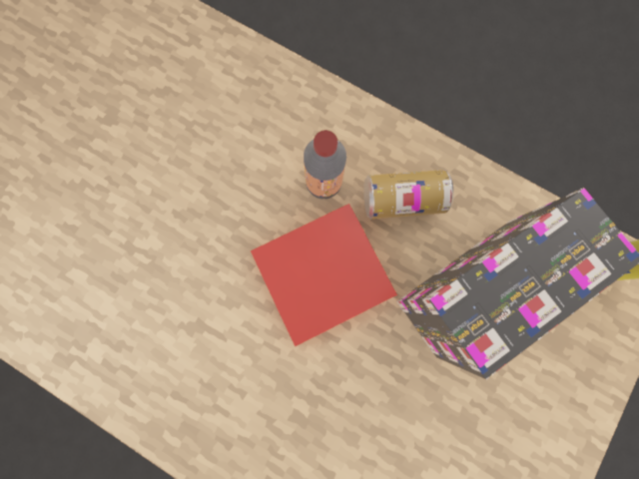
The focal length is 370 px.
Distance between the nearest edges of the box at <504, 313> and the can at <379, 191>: 2.6 in
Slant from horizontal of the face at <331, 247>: 0 deg
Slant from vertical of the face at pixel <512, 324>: 90 deg
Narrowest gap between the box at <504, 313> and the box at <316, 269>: 0.4 in
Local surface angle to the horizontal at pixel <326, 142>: 0 deg
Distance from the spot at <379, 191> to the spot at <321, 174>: 3.7 in
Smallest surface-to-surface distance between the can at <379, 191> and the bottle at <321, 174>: 1.3 in
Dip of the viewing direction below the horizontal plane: 80 deg
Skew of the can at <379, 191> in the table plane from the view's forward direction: 85 deg
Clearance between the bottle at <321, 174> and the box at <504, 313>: 7.5 in
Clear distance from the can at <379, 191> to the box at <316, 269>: 0.6 in
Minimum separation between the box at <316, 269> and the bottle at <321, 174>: 1.0 in
